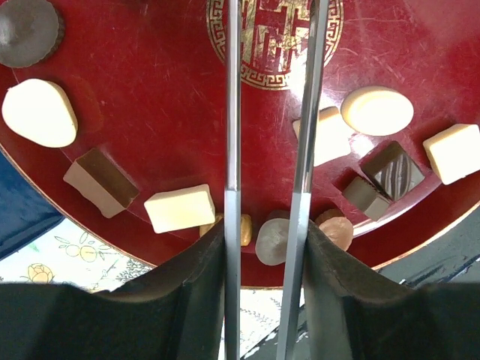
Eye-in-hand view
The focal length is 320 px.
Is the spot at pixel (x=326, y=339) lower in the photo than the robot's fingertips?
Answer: Yes.
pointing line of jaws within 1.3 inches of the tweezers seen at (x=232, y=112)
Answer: no
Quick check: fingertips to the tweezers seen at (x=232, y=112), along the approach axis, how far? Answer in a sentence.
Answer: Along where the gripper points, the separation between its tips and the tweezers seen at (x=232, y=112) is 0.5 inches.
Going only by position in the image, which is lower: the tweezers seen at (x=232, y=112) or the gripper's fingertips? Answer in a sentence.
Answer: The gripper's fingertips are lower in the image.
